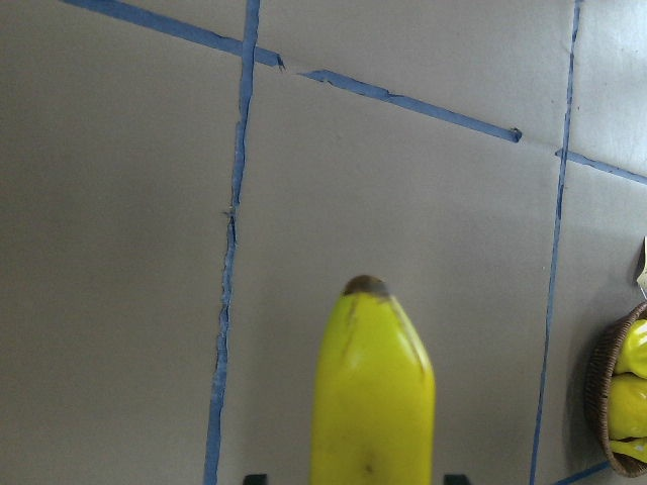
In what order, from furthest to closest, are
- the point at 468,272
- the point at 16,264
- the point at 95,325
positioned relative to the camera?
1. the point at 468,272
2. the point at 95,325
3. the point at 16,264

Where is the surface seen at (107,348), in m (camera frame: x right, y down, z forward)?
(-0.127, 0.060, 0.275)

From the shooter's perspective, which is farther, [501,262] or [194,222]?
[501,262]

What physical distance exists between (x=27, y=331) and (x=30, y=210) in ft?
0.214

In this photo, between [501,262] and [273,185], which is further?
[501,262]

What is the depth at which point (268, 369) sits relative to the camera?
1.106ft

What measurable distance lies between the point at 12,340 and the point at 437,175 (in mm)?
337

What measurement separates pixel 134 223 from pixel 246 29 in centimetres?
14.7

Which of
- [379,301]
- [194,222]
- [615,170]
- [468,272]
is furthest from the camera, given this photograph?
[615,170]

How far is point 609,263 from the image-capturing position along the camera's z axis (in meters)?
0.609

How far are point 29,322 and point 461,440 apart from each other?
39.1cm

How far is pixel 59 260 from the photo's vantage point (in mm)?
259

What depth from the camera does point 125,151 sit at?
0.274m

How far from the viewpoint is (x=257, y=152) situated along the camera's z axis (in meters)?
0.321

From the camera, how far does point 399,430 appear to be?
112mm

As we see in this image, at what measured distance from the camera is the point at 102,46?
0.866 ft

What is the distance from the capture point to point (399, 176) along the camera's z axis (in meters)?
0.396

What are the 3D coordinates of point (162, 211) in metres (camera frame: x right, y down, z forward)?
(-0.099, -0.021, 0.288)

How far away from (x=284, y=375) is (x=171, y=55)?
22.8 cm

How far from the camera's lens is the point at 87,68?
0.260m

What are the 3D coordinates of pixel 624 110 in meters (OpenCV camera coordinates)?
(0.391, -0.175, 0.610)

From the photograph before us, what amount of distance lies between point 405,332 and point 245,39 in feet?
0.851

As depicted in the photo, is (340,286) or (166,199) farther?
(340,286)
